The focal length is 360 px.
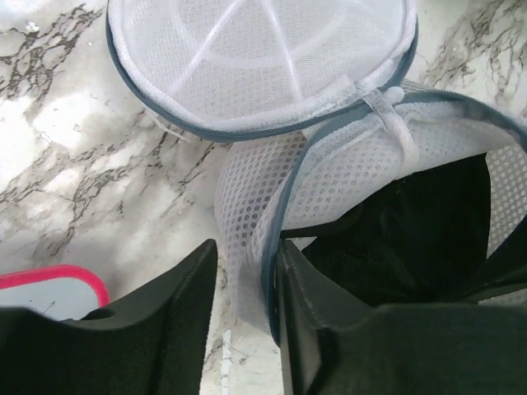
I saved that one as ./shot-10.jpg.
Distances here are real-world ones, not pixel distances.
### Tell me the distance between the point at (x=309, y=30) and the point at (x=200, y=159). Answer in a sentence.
The point at (x=309, y=30) and the point at (x=200, y=159) are 4.0 inches apart.

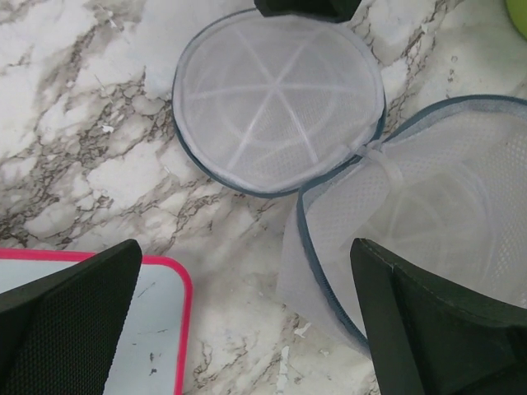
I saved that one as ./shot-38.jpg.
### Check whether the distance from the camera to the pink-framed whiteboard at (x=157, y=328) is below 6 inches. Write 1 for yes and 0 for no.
0

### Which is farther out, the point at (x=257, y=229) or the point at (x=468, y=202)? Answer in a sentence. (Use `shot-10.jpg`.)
Of the point at (x=257, y=229) and the point at (x=468, y=202), the one sitting further away is the point at (x=468, y=202).

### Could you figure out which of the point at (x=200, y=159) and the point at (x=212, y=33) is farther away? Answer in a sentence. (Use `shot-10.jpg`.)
From the camera's viewpoint, the farther of the point at (x=200, y=159) and the point at (x=212, y=33) is the point at (x=200, y=159).

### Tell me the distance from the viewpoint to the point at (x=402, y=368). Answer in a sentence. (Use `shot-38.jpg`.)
Measured from the camera, the point at (x=402, y=368) is 3.8 inches away.

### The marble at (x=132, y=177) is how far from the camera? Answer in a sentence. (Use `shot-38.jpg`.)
The marble at (x=132, y=177) appears at a camera distance of 11.1 inches.

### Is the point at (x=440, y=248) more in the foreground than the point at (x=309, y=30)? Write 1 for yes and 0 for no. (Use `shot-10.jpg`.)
0

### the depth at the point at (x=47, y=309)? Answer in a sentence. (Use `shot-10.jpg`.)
The point at (x=47, y=309) appears at a camera distance of 6.9 inches.

